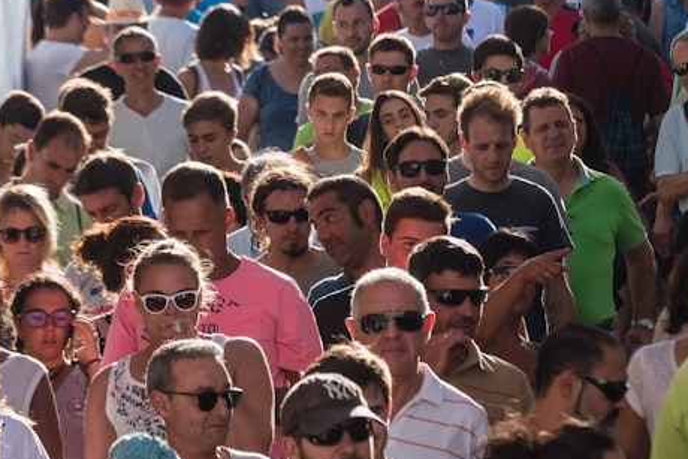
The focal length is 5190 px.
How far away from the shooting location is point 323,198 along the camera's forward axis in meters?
20.2

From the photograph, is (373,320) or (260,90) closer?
(373,320)

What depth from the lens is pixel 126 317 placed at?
17709 millimetres

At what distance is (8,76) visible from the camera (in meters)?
58.7

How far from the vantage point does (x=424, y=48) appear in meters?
34.1

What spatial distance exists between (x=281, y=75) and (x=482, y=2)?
12.3 ft

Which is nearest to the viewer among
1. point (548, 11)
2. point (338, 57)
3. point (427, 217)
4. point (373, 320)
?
point (373, 320)

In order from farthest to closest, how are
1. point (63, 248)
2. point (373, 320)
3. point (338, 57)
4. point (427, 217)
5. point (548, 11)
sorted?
point (548, 11) > point (338, 57) > point (63, 248) > point (427, 217) > point (373, 320)

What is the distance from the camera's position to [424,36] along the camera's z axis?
35.5 m

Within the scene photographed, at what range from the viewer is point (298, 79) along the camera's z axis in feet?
108

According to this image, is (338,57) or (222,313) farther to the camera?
(338,57)

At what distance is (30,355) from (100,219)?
3.61 meters

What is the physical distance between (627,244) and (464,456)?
286 inches

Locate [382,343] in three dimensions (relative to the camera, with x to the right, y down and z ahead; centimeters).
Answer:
(12, 36, 1622)

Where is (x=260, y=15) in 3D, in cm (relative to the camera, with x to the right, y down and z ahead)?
(-72, -185, 4484)

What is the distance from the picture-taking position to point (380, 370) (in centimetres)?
1479

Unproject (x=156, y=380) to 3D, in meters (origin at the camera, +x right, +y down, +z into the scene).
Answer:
(-0.54, 0.44, 14.99)

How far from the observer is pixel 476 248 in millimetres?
19857

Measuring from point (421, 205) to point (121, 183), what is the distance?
3.22m

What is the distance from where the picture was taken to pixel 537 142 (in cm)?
2329

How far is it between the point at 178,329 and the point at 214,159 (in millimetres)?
9305

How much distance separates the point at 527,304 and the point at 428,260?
1.80 metres

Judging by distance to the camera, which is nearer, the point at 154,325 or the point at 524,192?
the point at 154,325
